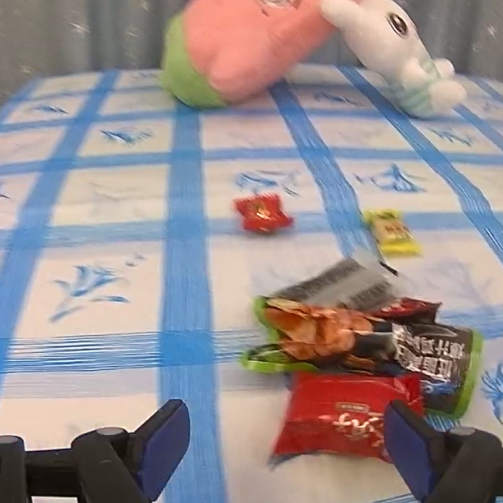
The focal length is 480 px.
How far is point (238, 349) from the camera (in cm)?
24.9
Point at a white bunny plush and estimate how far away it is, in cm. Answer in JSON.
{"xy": [398, 45], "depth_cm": 45.0}
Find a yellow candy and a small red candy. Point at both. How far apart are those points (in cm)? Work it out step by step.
Yellow candy: at (391, 232), depth ≈ 32.9 cm
Small red candy: at (262, 213), depth ≈ 32.2 cm
Gap across the image ≈ 9.0 cm
Depth gap = 32.9 − 32.2 = 0.7 cm
Total distance = √(gap across the image² + depth gap²) = √(9.0² + 0.7²) = 9.0 cm
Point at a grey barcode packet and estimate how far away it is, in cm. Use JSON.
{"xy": [342, 284], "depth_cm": 26.2}
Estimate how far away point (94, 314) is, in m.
0.259
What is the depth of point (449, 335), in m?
0.224
